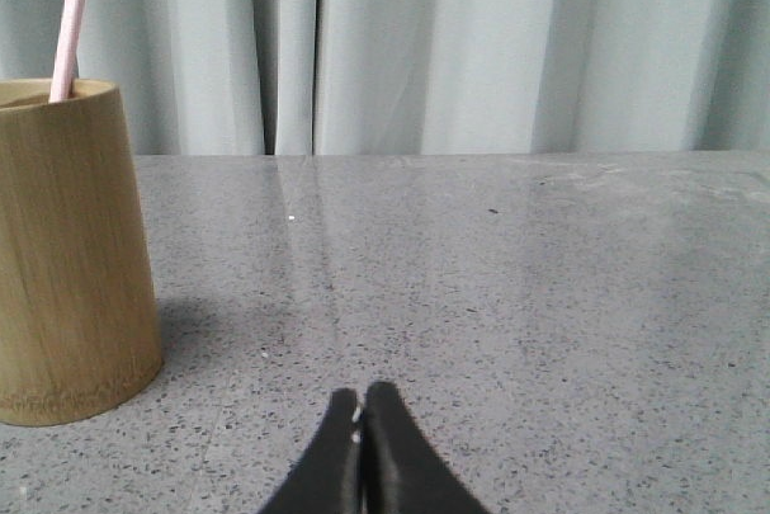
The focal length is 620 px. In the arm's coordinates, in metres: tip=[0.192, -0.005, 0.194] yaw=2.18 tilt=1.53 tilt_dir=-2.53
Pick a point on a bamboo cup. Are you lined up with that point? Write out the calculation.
Bamboo cup: at (53, 244)
Spot straight below the gripper: below the picture
Gap right in the picture ~ -0.116 m
Gap up in the picture ~ 0.117 m
Picture right, in the arm's axes = (cos(yaw), sin(yaw)) = (cos(2.18), sin(2.18)) = (-0.572, 0.820)
Picture up, in the arm's axes = (-sin(yaw), cos(yaw)) = (-0.820, -0.572)
Move = gap right * picture right + gap up * picture up = -0.116 * (-0.572, 0.820) + 0.117 * (-0.820, -0.572) = (-0.030, -0.162) m
Goal = tip + move = (0.192, -0.005) + (-0.030, -0.162) = (0.162, -0.167) m
Distance to move = sqrt((-0.030)**2 + (-0.162)**2) = 0.165 m
Lined up (within 0.02 m)? 0.165 >= 0.02, so no
